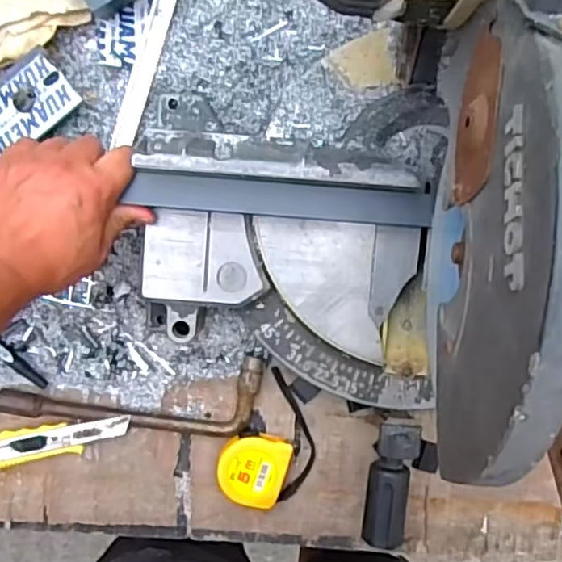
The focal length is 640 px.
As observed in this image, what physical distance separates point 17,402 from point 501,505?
0.49m

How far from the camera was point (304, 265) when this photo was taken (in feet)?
1.80

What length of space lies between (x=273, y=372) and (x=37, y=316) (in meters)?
0.24

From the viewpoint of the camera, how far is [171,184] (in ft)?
1.77

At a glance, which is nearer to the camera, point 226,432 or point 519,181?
point 519,181

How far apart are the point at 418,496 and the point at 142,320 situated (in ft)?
1.08

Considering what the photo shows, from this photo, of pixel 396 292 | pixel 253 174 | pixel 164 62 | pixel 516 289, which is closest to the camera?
pixel 516 289

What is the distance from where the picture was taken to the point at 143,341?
0.64 metres

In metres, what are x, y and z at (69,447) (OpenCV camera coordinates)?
(-0.207, 0.164, 0.621)

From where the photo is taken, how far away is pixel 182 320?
56.3 centimetres

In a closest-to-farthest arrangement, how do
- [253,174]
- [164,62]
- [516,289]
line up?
[516,289]
[253,174]
[164,62]

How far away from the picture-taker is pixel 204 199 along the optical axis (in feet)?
1.79

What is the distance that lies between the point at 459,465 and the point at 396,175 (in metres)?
0.22

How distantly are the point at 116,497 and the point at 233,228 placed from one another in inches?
11.95

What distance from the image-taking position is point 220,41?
1.990 ft

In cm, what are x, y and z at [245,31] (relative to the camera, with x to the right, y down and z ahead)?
(-3.3, -23.1, 60.5)

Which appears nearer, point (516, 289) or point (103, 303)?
point (516, 289)

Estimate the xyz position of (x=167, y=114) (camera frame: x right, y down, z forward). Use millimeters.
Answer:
(-106, -155, 607)

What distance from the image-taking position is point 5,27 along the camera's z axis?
606 mm

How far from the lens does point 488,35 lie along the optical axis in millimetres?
357

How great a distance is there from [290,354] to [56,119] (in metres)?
0.31

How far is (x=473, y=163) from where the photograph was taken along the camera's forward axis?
0.36 m

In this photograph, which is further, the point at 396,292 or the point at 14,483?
the point at 14,483
